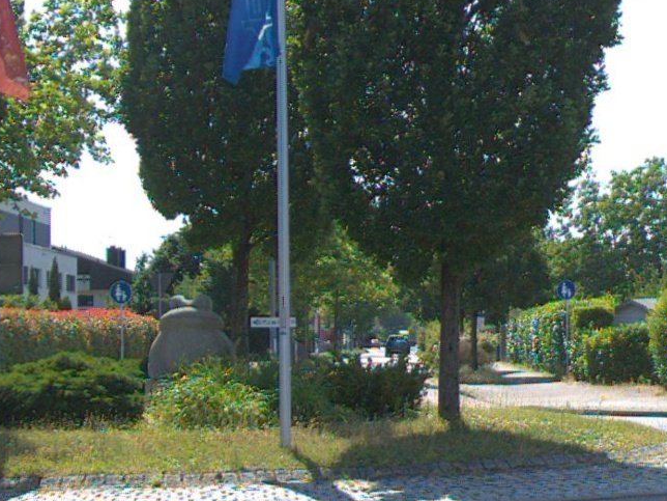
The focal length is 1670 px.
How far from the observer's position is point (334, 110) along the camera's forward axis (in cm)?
1893

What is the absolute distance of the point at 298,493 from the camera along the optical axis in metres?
14.9

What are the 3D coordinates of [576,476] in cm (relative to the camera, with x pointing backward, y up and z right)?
(-1602, -208, 233)

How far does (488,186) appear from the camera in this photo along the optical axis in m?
18.1

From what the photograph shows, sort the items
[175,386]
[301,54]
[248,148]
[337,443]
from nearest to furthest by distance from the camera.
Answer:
[337,443], [301,54], [175,386], [248,148]

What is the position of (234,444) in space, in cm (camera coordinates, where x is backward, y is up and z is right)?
(-1770, -193, -102)

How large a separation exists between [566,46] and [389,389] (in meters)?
4.92

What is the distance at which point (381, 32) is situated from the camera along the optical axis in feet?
59.8

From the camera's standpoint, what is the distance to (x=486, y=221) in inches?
720

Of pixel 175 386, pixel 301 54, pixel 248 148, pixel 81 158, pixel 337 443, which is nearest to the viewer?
pixel 337 443

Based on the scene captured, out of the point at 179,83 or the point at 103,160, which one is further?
the point at 103,160

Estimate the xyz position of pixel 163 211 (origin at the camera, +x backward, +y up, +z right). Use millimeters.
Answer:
(-25728, 546, -2504)

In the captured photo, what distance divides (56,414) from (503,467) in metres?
5.54

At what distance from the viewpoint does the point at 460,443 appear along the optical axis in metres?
17.7

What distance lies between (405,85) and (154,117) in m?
7.98

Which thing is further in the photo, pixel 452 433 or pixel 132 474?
pixel 452 433

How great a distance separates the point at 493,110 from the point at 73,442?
549 centimetres

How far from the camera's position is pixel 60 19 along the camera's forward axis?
38.7 meters

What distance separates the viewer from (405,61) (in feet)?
59.4

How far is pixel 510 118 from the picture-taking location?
17975 mm

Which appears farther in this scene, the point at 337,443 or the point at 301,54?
the point at 301,54

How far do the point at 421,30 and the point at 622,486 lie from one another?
5428mm

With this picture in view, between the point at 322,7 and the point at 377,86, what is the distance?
65.6 inches
